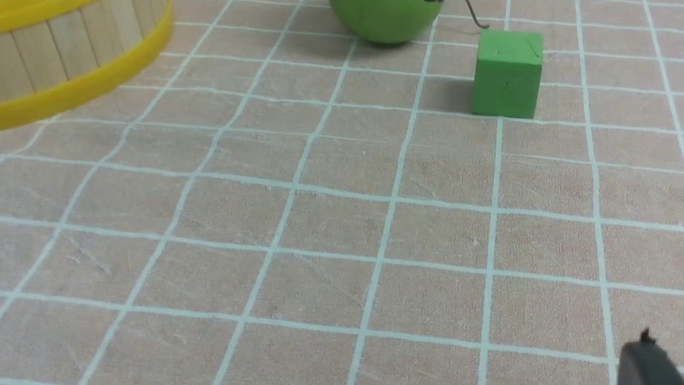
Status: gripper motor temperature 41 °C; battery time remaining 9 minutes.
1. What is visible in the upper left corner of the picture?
It is part of a rounded object with pale, wood-like slats and yellow bands.
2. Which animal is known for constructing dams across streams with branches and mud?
The beaver is known for constructing dams across streams.
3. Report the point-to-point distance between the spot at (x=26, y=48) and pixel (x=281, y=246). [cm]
Best guess: 17.6 centimeters.
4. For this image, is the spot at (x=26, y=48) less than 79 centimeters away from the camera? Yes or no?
yes
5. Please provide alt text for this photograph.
Several objects, partly cut off by the frame, rest on a brownish surface marked with a grid of pale lines.
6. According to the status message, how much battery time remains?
The remaining battery time is 9 minutes.
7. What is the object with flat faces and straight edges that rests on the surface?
A green block
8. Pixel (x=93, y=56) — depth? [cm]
I'd say 39.3 centimeters.
